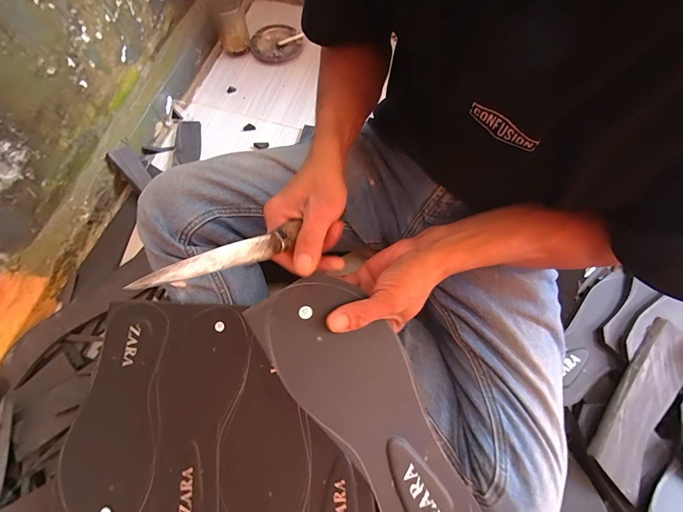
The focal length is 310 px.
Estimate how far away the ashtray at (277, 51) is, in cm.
72.4
